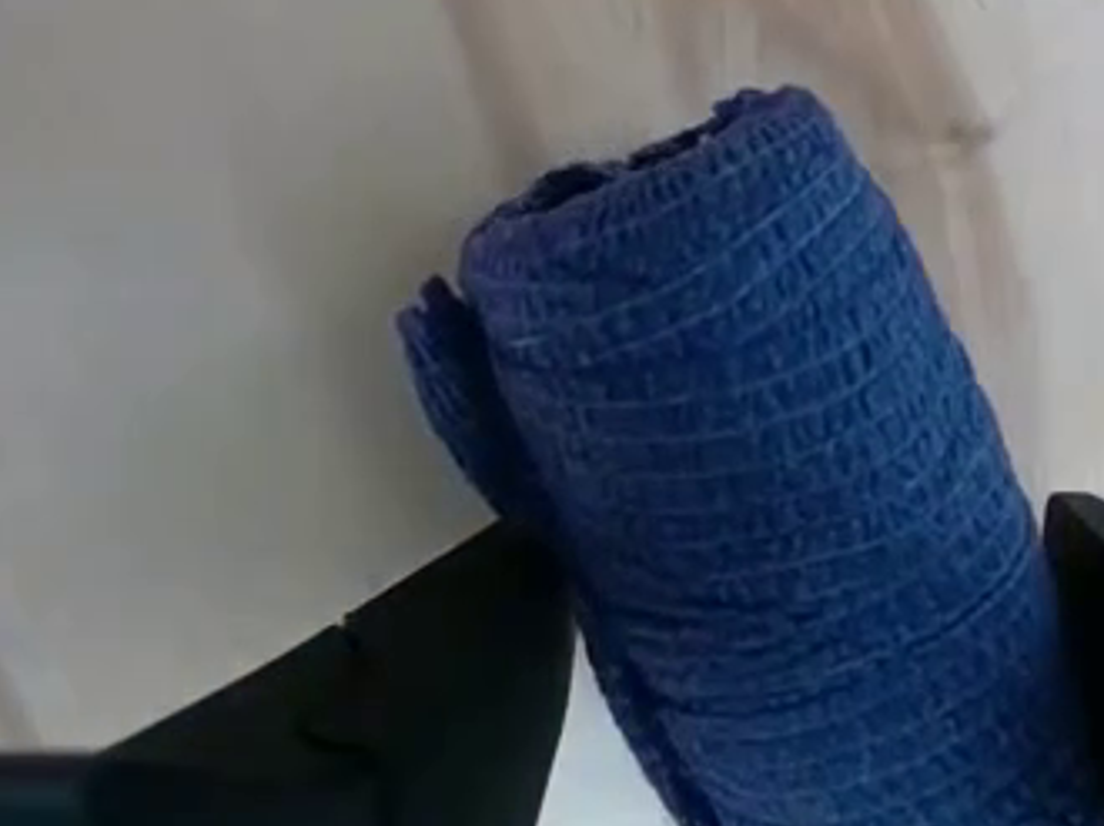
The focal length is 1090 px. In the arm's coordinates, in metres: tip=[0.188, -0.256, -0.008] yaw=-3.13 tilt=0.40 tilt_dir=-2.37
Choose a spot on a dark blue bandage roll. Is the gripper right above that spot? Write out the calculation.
Dark blue bandage roll: pixel (744, 479)
Going straight down, the gripper lands at: (817, 537)
Offset right in the picture: about -0.015 m
Offset up in the picture: about 0.011 m
Picture right, in the arm's axes = (cos(yaw), sin(yaw)) = (cos(-3.13), sin(-3.13)) = (-1.000, -0.012)
Picture up, in the arm's axes = (-sin(yaw), cos(yaw)) = (0.012, -1.000)
Move = offset right * picture right + offset up * picture up = -0.015 * (-1.000, -0.012) + 0.011 * (0.012, -1.000) = (0.015, -0.011) m
Goal = tip + move = (0.188, -0.256) + (0.015, -0.011) = (0.203, -0.267) m
Length of the move = sqrt(0.015^2 + (-0.011)^2) = 0.019 m
Lined up (within 0.02 m)? 0.019 < 0.02, so yes
